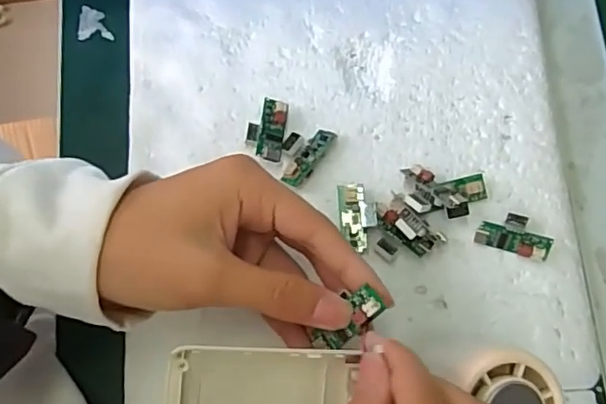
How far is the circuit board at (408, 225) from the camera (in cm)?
31.0
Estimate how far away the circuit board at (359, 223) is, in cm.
31.5
